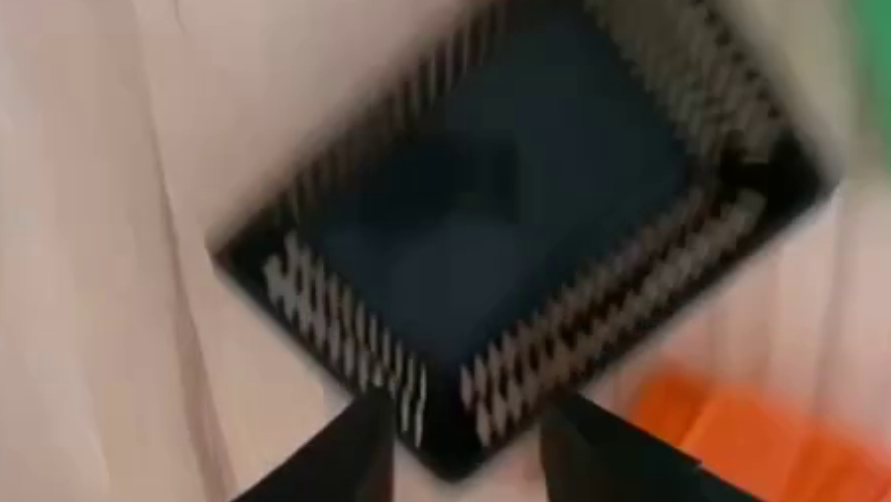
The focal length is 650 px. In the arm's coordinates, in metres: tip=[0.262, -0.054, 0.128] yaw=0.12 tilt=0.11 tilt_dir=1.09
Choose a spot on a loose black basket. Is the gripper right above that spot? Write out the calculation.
Loose black basket: at (518, 237)
Going straight down, the gripper lands at: (421, 253)
Offset right in the image ≈ 0.036 m
Offset up in the image ≈ 0.006 m
Image right, in the arm's axes = (cos(yaw), sin(yaw)) = (cos(0.12), sin(0.12)) = (0.993, 0.120)
Image up, in the arm's axes = (-sin(yaw), cos(yaw)) = (-0.120, 0.993)
Move = offset right × image right + offset up × image up = 0.036 × (0.993, 0.120) + 0.006 × (-0.120, 0.993) = (0.035, 0.010) m
Goal = tip + move = (0.262, -0.054) + (0.035, 0.010) = (0.297, -0.044) m
Length of the move = √(0.035² + 0.010²) = 0.036 m
Lined up (within 0.02 m)? 0.036 ≥ 0.02, so no
